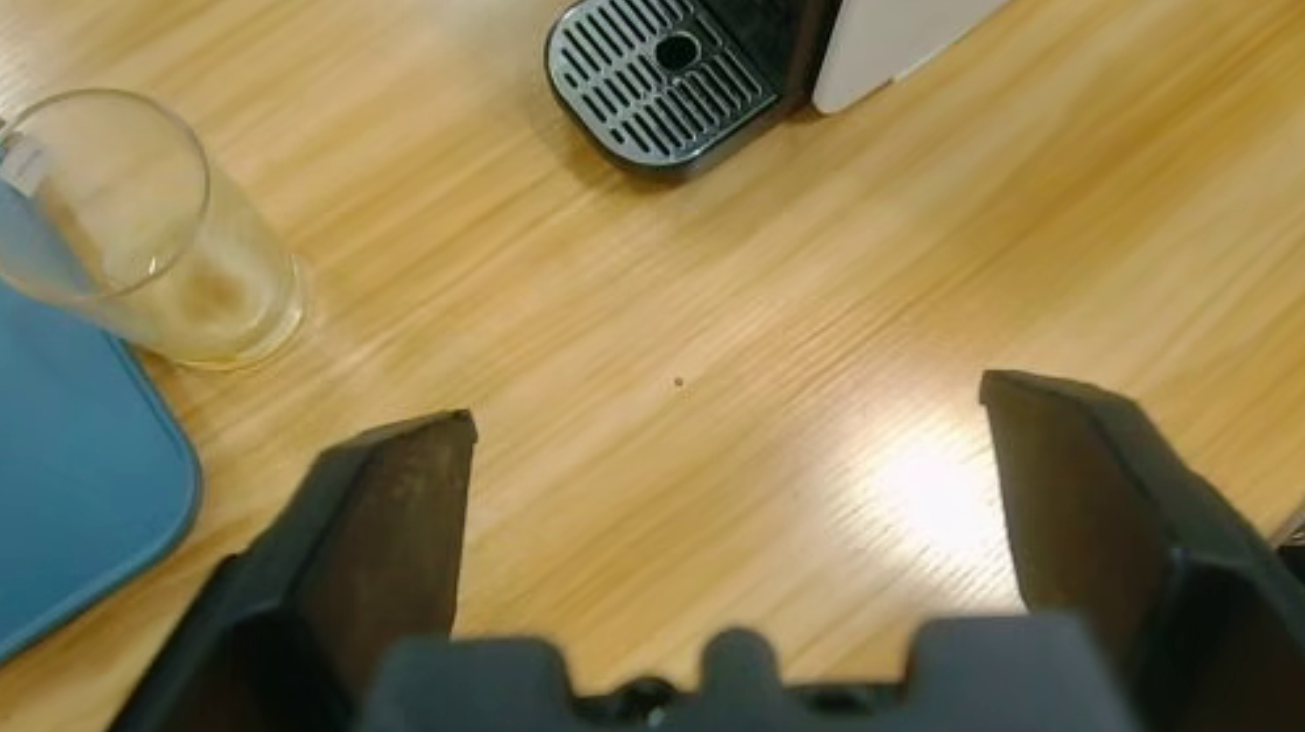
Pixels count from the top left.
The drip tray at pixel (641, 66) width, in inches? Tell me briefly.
Somewhere near 3.4in.
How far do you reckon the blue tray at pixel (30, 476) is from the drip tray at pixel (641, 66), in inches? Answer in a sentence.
It comes to 11.5in.
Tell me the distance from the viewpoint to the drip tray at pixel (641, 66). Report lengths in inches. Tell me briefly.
Depth: 12.9in.
